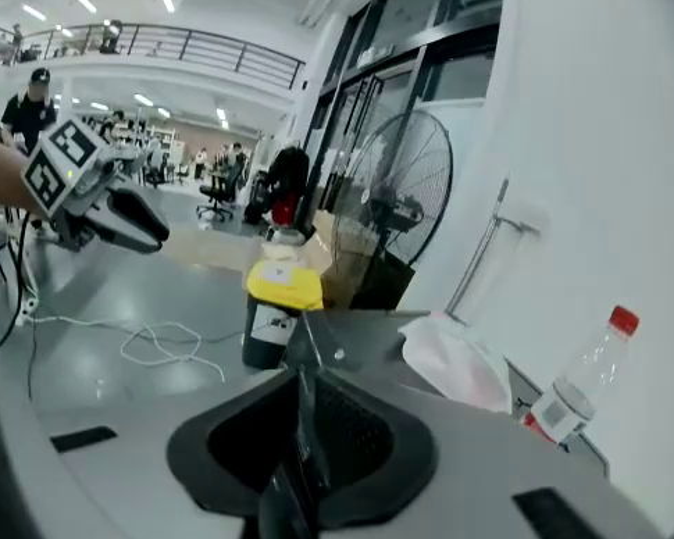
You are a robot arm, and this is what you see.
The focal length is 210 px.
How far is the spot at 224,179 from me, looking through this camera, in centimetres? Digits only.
317.4
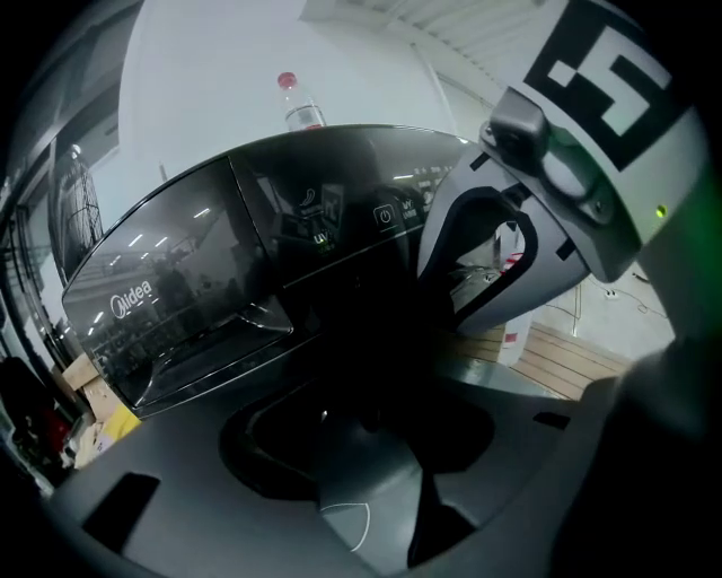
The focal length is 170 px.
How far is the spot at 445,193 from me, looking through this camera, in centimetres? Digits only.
10.3
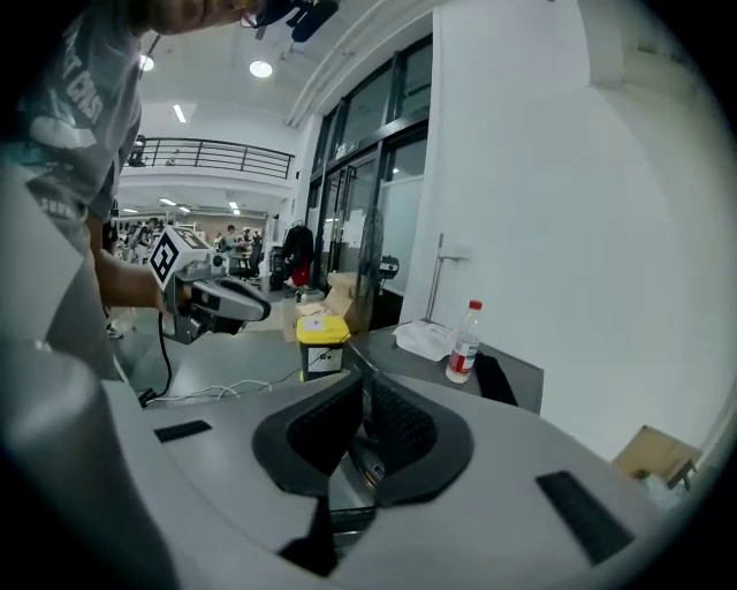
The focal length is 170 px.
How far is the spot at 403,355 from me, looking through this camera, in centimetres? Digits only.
55.6
